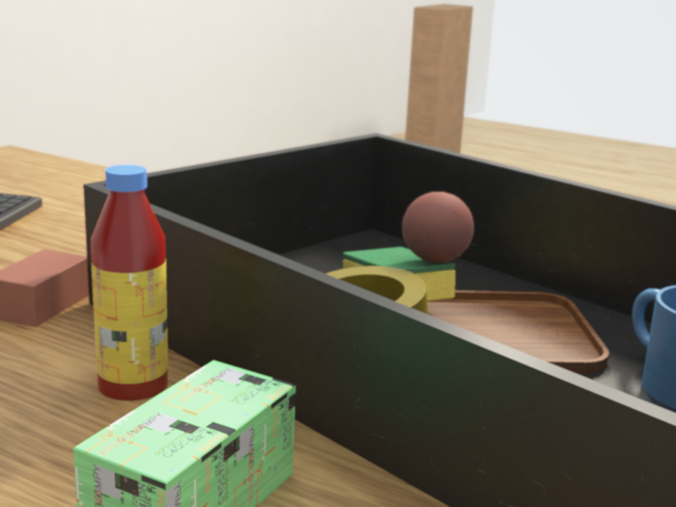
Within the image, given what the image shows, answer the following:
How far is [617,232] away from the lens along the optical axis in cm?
91.8

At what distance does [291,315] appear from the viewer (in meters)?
0.688

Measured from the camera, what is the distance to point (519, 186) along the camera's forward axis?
3.244ft

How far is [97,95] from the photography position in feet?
11.466

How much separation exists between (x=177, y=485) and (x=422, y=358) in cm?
17.8

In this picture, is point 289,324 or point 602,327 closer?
point 289,324

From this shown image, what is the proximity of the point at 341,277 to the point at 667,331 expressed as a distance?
0.274m

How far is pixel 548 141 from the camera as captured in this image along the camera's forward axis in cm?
514.5

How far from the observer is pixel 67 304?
2.925 feet

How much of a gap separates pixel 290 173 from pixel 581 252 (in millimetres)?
324

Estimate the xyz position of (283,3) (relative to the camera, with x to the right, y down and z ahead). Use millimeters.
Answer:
(-245, -1120, 4190)

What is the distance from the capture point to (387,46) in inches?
193.27

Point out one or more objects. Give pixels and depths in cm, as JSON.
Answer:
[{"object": "box", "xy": [193, 445], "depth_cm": 54.0}, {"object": "ball", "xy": [438, 227], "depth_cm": 84.5}]

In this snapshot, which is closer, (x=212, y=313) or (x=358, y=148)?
(x=212, y=313)

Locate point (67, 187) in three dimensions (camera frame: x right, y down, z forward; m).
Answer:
(-0.373, -0.091, 1.286)

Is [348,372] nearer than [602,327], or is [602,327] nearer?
[348,372]

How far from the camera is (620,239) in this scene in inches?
36.08

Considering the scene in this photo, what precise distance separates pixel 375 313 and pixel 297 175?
0.443 m
